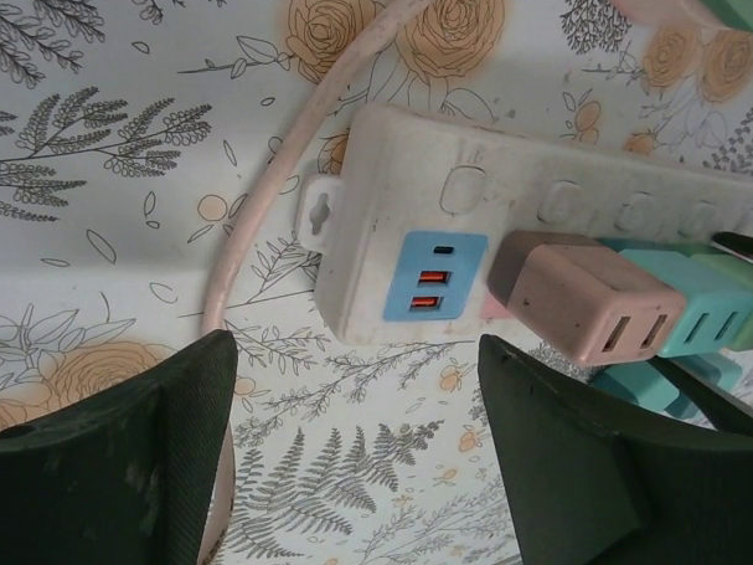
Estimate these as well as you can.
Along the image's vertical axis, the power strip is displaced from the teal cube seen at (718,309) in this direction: up.
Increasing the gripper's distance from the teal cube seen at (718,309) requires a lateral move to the left.
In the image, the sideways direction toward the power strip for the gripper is right.
